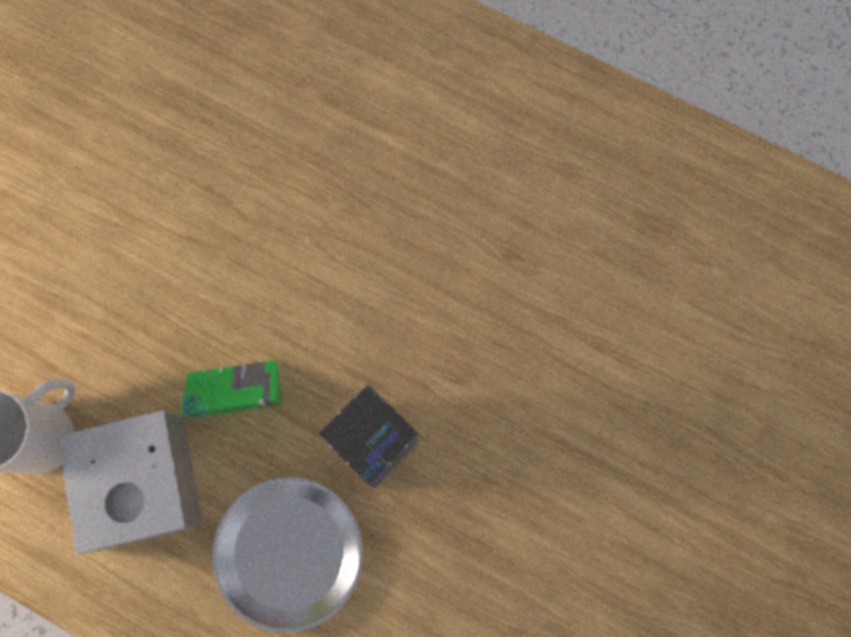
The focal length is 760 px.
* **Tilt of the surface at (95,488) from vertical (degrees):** 90
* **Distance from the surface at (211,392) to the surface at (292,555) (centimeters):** 19.7
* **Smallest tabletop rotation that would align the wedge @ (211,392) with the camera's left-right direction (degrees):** 9
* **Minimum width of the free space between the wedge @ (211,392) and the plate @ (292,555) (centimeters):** 8.1
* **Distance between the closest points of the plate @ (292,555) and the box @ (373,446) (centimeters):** 3.4
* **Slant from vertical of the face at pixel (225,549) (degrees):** 59
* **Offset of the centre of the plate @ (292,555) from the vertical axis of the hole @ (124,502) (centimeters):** 16.5
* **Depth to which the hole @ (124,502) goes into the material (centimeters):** 2.1
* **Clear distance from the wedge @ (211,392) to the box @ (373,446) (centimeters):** 7.4
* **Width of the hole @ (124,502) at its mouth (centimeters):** 4.0
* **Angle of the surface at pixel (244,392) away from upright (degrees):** 50
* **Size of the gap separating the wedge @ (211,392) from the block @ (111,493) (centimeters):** 0.9
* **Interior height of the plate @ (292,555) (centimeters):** 1.1
